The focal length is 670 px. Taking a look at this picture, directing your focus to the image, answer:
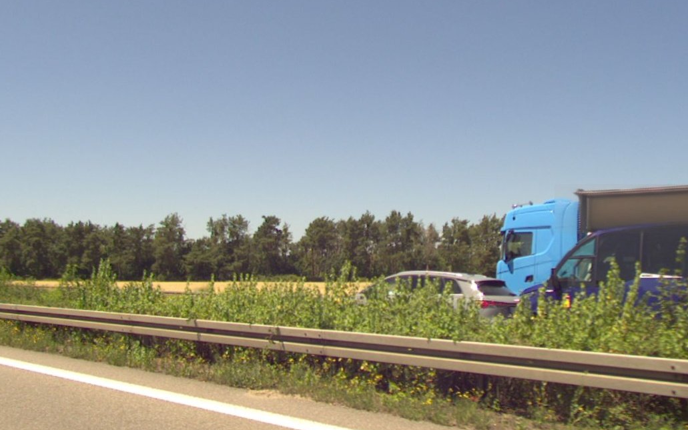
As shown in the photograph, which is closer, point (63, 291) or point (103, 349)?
point (103, 349)

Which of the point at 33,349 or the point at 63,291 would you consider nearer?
the point at 33,349

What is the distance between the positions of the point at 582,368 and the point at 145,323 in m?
6.49

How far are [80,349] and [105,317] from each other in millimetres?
1263

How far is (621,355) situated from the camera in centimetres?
555

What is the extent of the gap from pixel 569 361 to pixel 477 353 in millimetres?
866

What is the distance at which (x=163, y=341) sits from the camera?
33.8ft

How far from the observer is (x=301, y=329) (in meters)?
7.82

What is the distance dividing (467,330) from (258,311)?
3208 millimetres

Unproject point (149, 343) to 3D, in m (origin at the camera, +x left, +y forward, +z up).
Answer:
(3.29, 11.00, -2.11)

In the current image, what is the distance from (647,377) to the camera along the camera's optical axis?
17.9 ft

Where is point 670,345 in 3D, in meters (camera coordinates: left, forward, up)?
(-2.68, 5.54, -1.04)

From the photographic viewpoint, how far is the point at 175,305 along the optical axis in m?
9.88

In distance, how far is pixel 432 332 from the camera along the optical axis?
6852 millimetres

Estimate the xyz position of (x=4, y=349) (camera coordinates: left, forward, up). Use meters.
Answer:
(5.98, 11.36, -2.31)

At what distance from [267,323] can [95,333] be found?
4810 millimetres

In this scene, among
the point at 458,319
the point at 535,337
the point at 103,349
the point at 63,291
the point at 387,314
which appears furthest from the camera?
the point at 63,291

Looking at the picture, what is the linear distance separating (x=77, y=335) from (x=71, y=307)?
71 centimetres

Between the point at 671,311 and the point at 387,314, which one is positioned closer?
the point at 671,311

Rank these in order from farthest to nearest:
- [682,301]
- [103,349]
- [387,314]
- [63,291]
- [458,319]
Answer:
[63,291] > [103,349] > [387,314] > [458,319] > [682,301]

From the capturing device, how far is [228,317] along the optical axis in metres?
8.86

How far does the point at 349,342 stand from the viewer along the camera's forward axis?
295 inches

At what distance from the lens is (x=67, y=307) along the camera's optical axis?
41.4 ft
